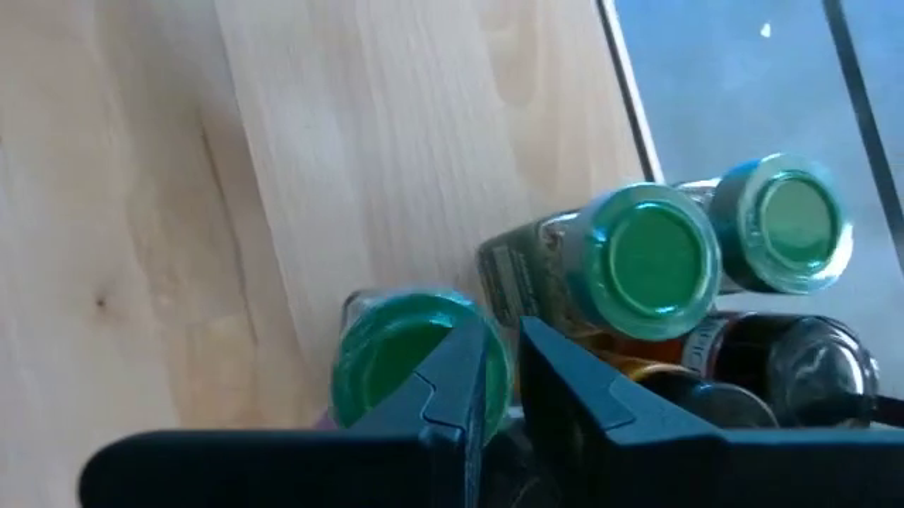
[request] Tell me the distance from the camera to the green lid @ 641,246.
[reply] ~12.6 cm
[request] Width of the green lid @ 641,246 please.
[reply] ~4.4 cm
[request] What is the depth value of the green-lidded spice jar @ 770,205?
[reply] ~13.7 cm
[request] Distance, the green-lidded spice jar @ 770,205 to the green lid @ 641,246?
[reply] ~4.7 cm
